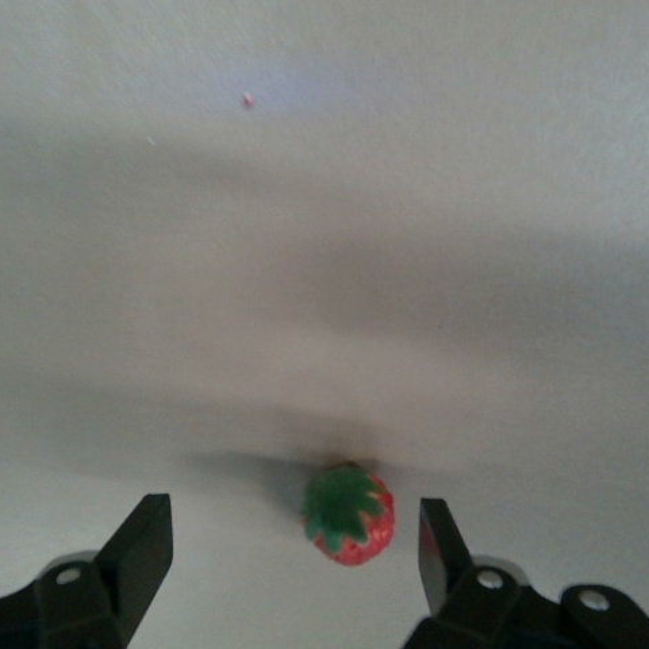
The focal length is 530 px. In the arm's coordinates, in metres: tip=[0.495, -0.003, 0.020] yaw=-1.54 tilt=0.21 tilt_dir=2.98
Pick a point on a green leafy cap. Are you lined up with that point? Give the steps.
Green leafy cap: pixel (348, 513)
Spot straight below the gripper: (302, 487)
Error right in the image ≈ 0.016 m
Error up in the image ≈ -0.001 m
Image right, in the arm's axes = (cos(yaw), sin(yaw)) = (cos(-1.54), sin(-1.54)) = (0.031, -1.000)
Image up, in the arm's axes = (-sin(yaw), cos(yaw)) = (1.000, 0.031)
Move = error right × image right + error up × image up = 0.016 × (0.031, -1.000) + (-0.001) × (1.000, 0.031) = (-0.001, -0.016) m
New position = tip + move = (0.495, -0.003) + (-0.001, -0.016) = (0.494, -0.019) m
Length of the move = √((-0.001)² + (-0.016)²) = 0.016 m
Lined up (within 0.02 m)? 0.016 < 0.02, so yes
